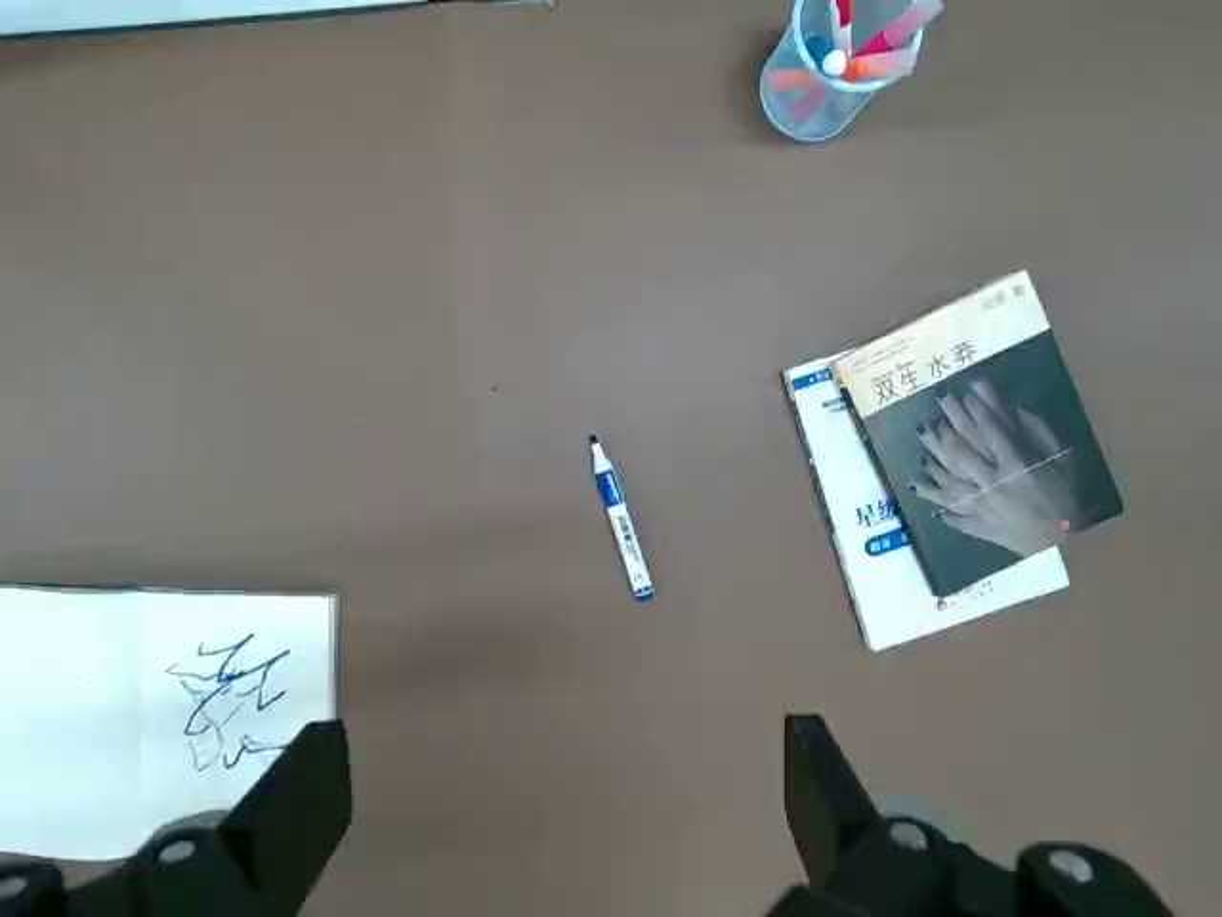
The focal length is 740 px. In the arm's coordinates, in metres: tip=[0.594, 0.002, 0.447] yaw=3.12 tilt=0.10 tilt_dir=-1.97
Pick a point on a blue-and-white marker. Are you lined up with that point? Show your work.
Blue-and-white marker: pixel (604, 472)
Where the gripper would land: (585, 517)
Gap right in the image: about 0.015 m
Gap up in the image: about 0.036 m
Image right, in the arm's axes = (cos(yaw), sin(yaw)) = (cos(3.12), sin(3.12)) = (-1.000, 0.022)
Image up, in the arm's axes = (-sin(yaw), cos(yaw)) = (-0.022, -1.000)
Move = gap right * image right + gap up * image up = 0.015 * (-1.000, 0.022) + 0.036 * (-0.022, -1.000) = (-0.016, -0.036) m
Goal = tip + move = (0.594, 0.002) + (-0.016, -0.036) = (0.578, -0.034) m
Distance to move = sqrt((-0.016)^2 + (-0.036)^2) = 0.039 m
Lined up (within 0.02 m)? 0.039 >= 0.02, so no
